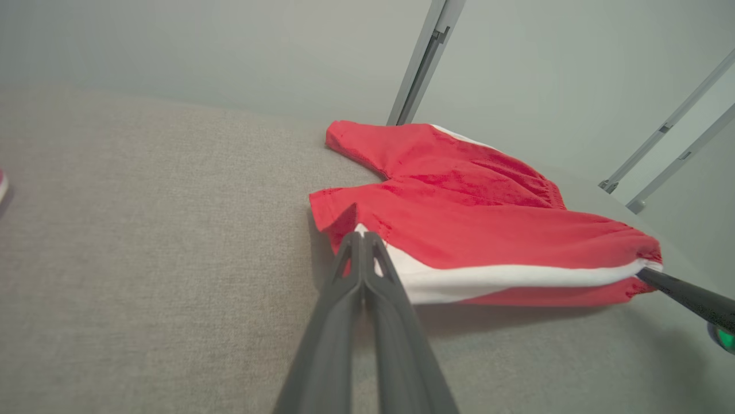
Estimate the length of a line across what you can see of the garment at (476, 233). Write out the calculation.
Real size ≈ 27.0 cm
Edges: (353, 186), (635, 295)
Apparent size = √((635 - 353)² + (295 - 186)²) = 302 px
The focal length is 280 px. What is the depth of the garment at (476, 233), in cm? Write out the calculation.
Distance from the camera = focal length × real size / apparent size = 280 × 27.0 / 302 = 25.0 cm
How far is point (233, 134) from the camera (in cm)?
29.3
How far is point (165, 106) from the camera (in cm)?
30.5
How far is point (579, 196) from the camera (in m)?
0.477
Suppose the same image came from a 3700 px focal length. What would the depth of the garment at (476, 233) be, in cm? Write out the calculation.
Distance from the camera = focal length × real size / apparent size = 3700 × 27.0 / 302 = 330.8 cm
